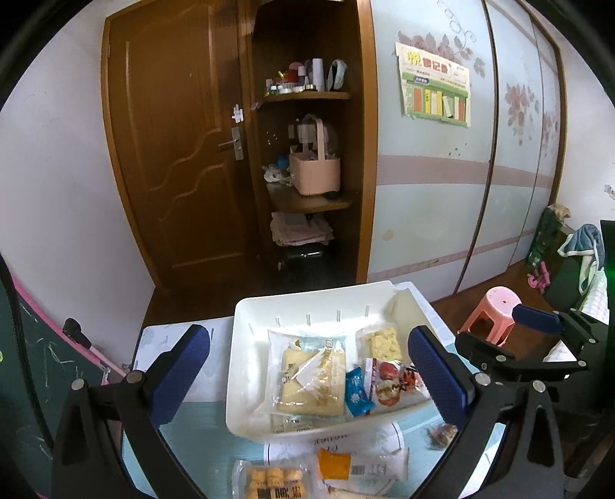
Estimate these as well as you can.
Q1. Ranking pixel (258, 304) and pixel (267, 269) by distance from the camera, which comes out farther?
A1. pixel (267, 269)

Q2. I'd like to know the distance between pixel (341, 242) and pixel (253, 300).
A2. 29 inches

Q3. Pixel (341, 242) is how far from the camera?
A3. 42 inches

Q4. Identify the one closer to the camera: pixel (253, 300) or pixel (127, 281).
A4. pixel (253, 300)

